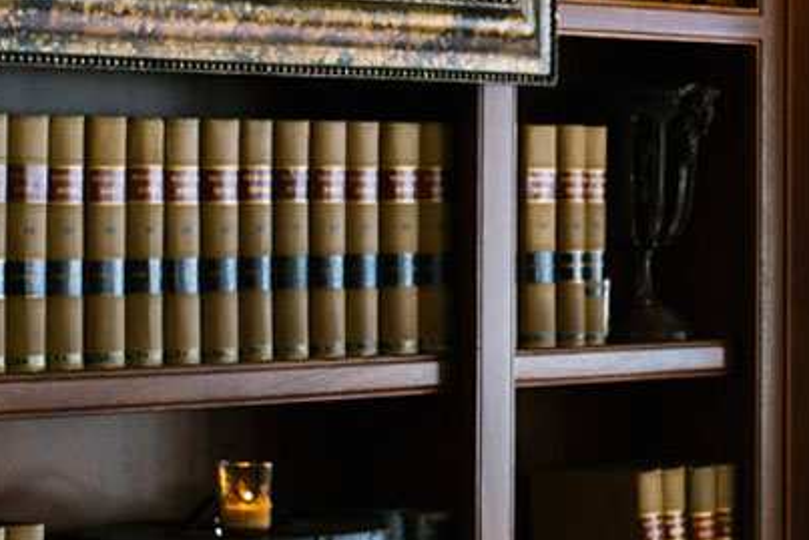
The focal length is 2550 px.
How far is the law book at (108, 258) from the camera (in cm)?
277.9
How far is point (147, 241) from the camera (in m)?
2.816
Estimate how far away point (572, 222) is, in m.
3.277
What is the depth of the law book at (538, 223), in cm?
323.0
